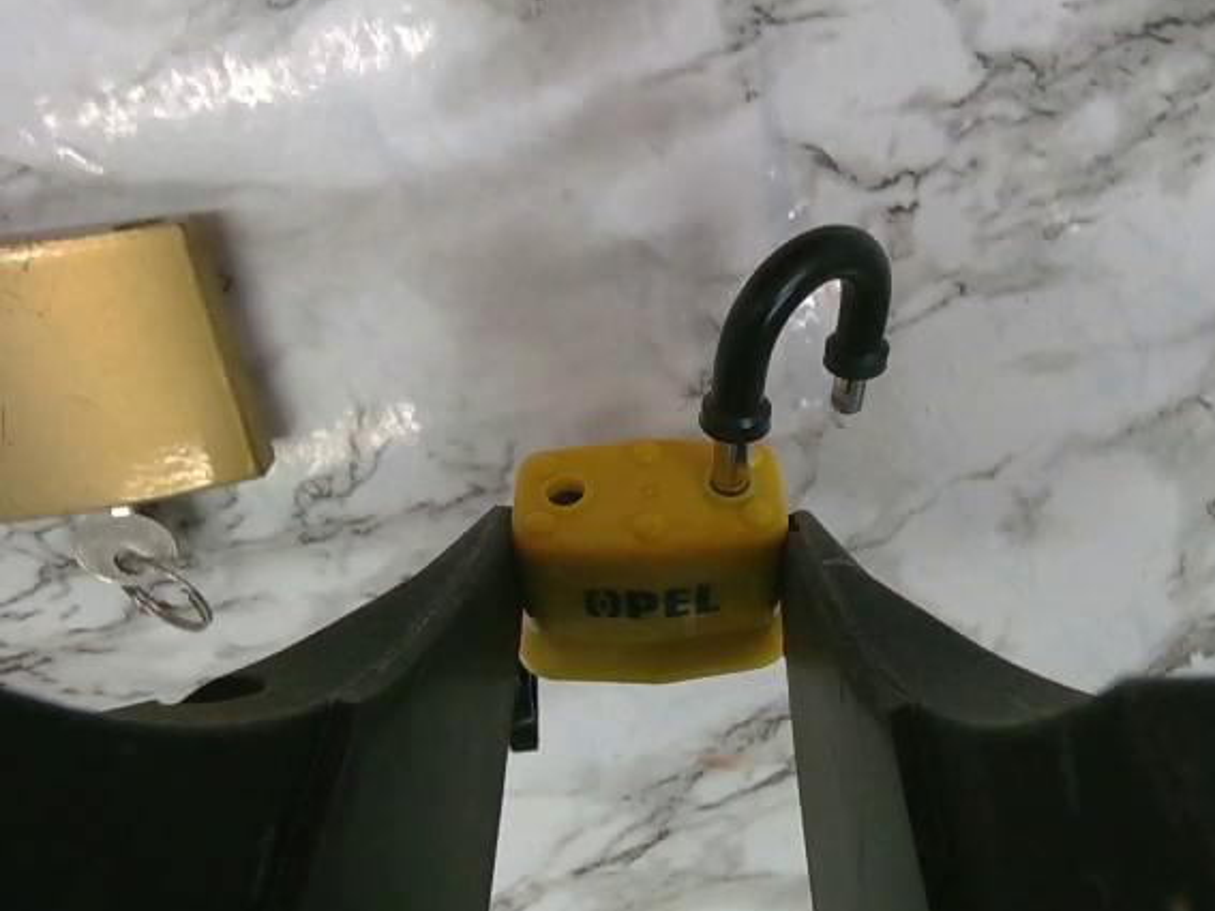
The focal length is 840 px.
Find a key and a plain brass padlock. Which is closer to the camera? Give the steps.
Key: at (125, 549), depth ≈ 17.6 cm
Plain brass padlock: at (131, 406), depth ≈ 15.3 cm
Depths: 15.3 < 17.6
Answer: plain brass padlock
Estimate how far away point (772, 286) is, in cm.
11.3
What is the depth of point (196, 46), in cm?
14.6
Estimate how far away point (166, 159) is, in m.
0.152
